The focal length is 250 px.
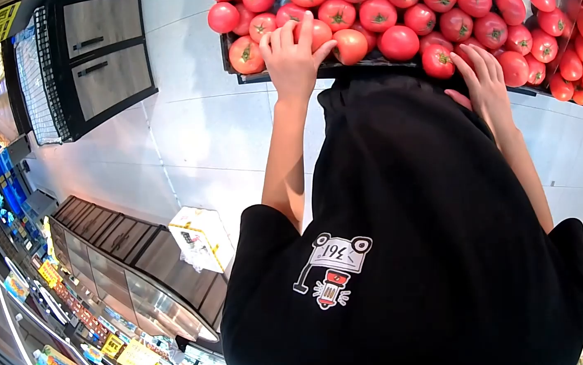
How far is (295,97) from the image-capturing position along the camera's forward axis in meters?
0.426

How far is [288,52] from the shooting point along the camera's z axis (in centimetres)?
37.8

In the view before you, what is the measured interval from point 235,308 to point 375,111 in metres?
0.339

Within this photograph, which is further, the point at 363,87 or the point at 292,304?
the point at 363,87

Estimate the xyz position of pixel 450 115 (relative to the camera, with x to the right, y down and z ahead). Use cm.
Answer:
(21.9, -9.2, 29.3)

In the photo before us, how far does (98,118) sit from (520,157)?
190.8cm

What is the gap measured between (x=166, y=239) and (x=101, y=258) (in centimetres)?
115.1

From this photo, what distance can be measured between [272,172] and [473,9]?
0.484 metres

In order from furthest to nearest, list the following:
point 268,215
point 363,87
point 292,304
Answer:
point 363,87 > point 268,215 > point 292,304

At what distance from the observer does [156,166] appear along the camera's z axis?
2.159m

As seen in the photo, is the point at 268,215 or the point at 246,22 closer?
the point at 268,215

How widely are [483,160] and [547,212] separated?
244 millimetres

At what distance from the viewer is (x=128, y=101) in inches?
56.41

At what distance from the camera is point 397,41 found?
1.178ft

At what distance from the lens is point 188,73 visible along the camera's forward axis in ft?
5.070

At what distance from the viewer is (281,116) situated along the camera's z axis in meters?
0.448

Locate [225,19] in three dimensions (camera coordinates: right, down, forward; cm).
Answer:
(-13.8, -31.9, 41.5)

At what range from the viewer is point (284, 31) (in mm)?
374

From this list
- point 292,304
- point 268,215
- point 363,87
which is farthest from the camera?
point 363,87

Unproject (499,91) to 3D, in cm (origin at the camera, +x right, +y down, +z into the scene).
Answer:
(34.0, -14.9, 29.3)

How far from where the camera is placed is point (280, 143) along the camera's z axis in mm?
460

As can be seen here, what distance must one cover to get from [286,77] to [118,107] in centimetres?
156.0
